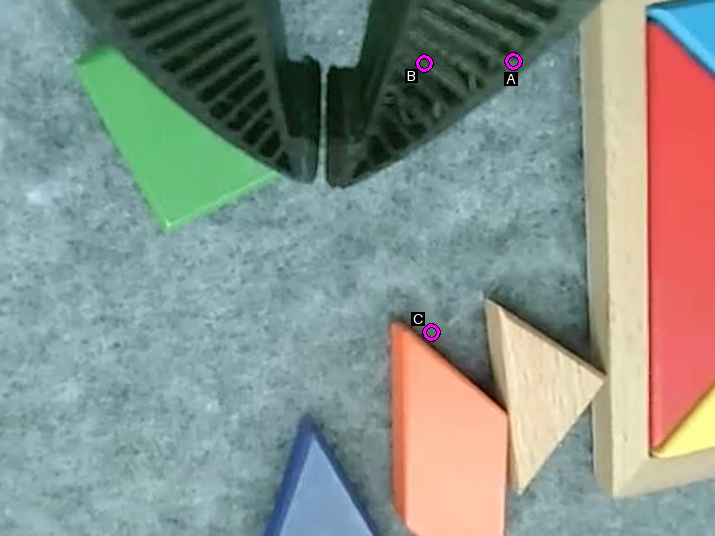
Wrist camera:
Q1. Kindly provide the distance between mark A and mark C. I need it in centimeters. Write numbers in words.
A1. nine centimetres

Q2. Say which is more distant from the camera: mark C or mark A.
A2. mark C

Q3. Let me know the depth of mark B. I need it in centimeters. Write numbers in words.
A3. ten centimetres

